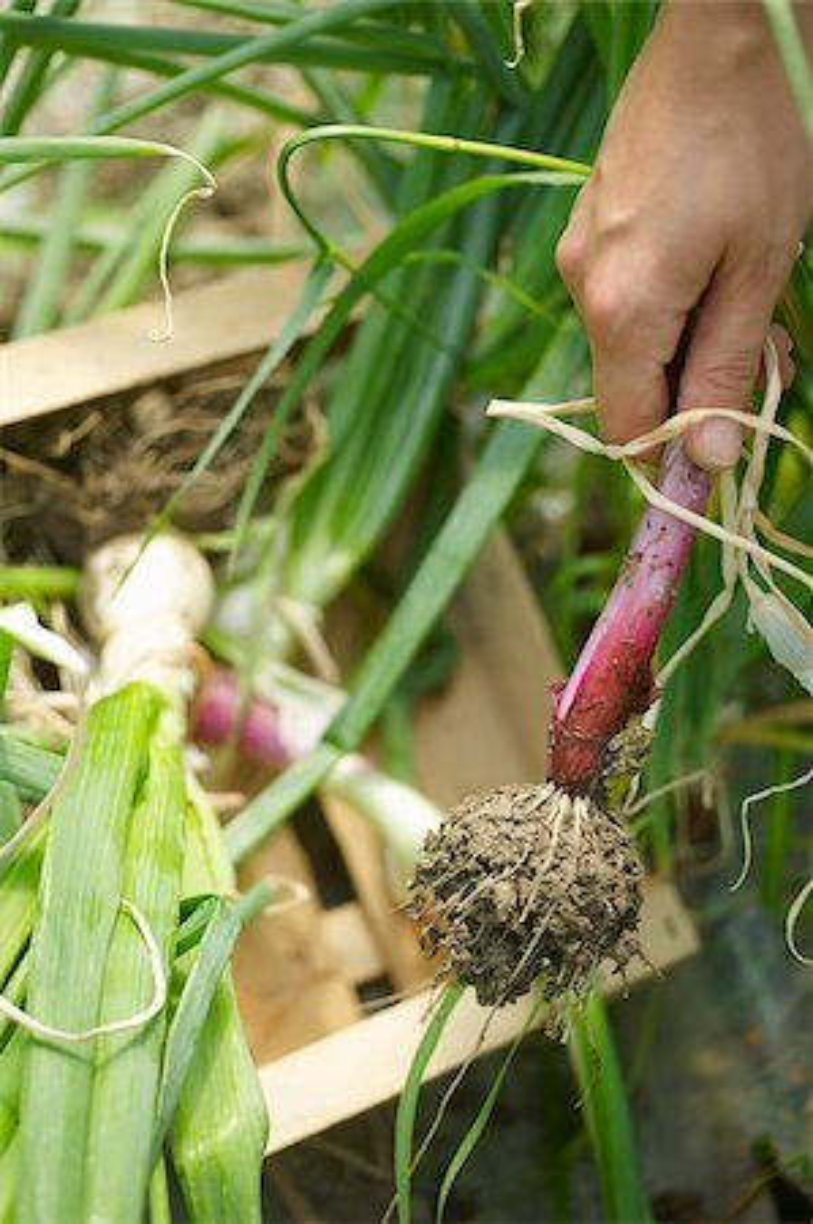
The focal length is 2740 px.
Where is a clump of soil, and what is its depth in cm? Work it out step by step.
Pixel: (528, 893)
Opposite edges: (411, 890), (640, 896)
Span in the image = √((640 - 411)² + (896 - 890)²) = 229 px
Real span ≈ 7.4 cm
Depth = focal length · real span / span in the image = 2740 · 7.4 / 229 = 88.5 cm
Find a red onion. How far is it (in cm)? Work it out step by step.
Pixel: (626, 632)
Opposite edges: (566, 787), (692, 463)
Span in the image = √((692 - 566)² + (787 - 463)²) = 348 px
Real span ≈ 11.2 cm
Depth = focal length · real span / span in the image = 2740 · 11.2 / 348 = 88.2 cm
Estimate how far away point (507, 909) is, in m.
0.87
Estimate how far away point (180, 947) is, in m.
0.91
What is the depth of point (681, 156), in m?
0.79
